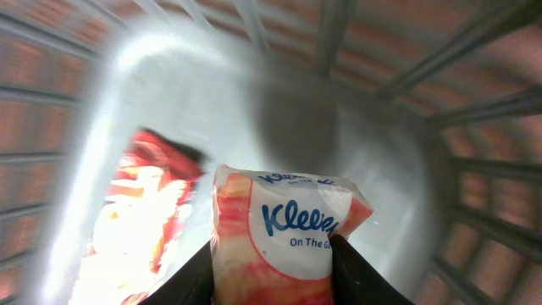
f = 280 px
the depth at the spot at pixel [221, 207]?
7.5 cm
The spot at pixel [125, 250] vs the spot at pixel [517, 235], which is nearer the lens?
The spot at pixel [517, 235]
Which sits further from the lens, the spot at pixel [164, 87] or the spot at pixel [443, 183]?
The spot at pixel [164, 87]
